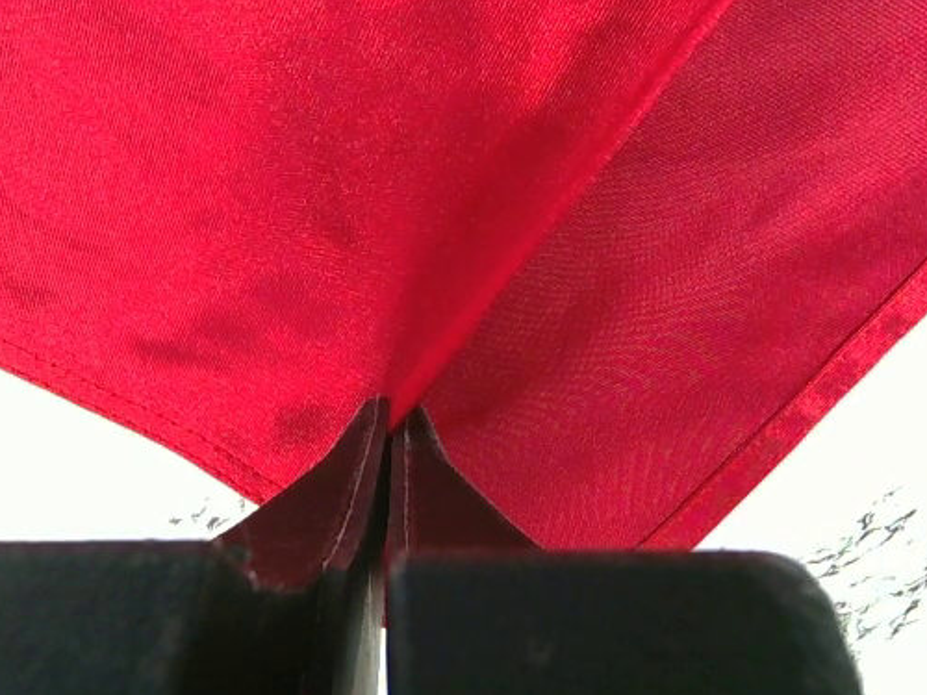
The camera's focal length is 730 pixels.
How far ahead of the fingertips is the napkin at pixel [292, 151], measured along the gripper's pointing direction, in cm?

The napkin at pixel [292, 151]: 3.5 centimeters.

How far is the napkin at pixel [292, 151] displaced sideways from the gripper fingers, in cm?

Around 1.9 centimeters to the left.

